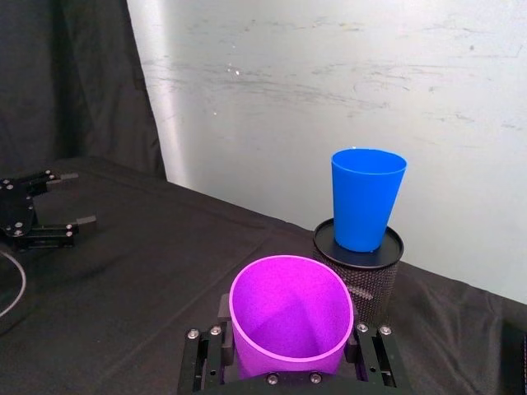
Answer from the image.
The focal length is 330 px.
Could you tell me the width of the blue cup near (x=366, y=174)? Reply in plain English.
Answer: 51mm wide.
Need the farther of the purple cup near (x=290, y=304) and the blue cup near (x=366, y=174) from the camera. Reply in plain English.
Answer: The blue cup is the farther one.
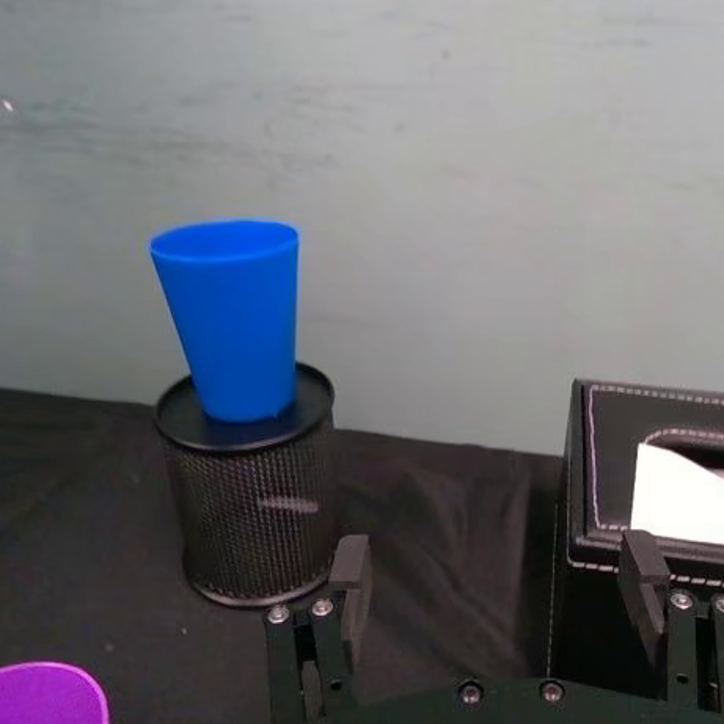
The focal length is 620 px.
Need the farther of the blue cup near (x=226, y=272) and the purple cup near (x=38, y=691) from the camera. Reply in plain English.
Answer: The blue cup is the farther one.
